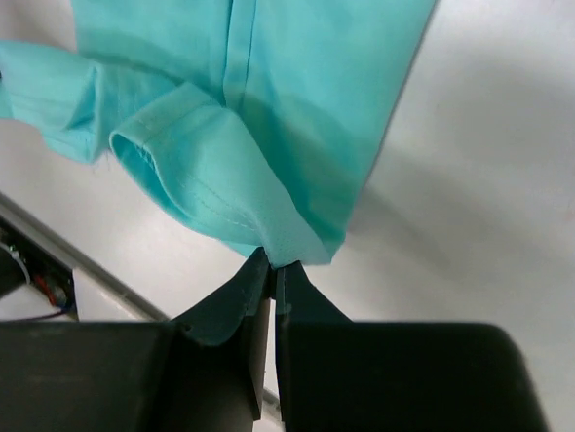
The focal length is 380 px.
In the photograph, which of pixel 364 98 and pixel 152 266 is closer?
pixel 364 98

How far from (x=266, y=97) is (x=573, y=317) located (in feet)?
0.646

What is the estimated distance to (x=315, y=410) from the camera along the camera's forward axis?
0.102ft

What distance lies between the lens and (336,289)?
0.852 feet

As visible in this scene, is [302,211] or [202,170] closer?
[202,170]

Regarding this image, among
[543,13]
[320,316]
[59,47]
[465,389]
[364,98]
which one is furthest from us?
[59,47]

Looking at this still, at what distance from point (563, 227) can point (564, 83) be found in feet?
0.213

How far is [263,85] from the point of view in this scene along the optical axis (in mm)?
212

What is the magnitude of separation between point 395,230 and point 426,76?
85 mm

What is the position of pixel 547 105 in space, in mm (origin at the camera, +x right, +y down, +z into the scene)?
(108, -46, 155)

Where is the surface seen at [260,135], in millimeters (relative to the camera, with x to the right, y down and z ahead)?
(-16, -48, 225)

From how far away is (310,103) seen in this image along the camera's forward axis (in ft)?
0.663

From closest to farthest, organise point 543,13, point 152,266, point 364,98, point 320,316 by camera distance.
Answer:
1. point 320,316
2. point 543,13
3. point 364,98
4. point 152,266

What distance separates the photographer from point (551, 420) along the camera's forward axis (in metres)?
0.222

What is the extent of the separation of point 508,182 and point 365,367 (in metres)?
0.175

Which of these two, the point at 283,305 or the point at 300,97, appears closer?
the point at 283,305

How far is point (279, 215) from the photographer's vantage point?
150 millimetres

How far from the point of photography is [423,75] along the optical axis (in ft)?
0.569

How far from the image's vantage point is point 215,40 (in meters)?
0.213

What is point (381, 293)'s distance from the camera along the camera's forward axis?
242 mm

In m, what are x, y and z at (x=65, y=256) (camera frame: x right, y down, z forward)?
(-0.261, 0.048, 0.449)

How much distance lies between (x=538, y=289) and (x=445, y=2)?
0.475ft

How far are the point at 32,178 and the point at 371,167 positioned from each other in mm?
376
